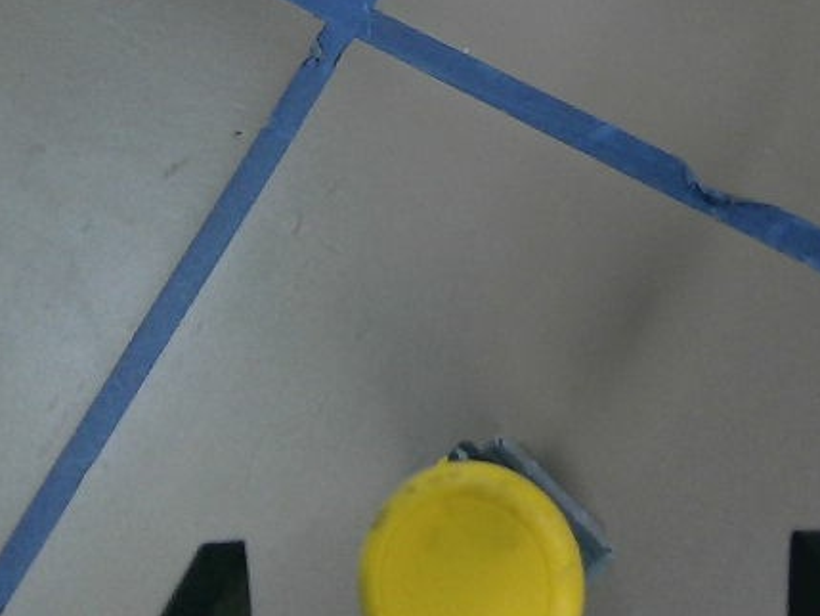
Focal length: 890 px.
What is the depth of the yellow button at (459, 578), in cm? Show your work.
Actual size ≈ 3.7 cm
Opposite edges: (362, 578), (582, 578)
Size in the image = 582 - 362 = 220 px
Distance from the camera = focal length × actual size / size in the image = 890 × 3.7 / 220 = 15.0 cm
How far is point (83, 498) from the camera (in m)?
0.248
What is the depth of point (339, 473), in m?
0.234
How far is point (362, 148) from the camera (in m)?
0.250
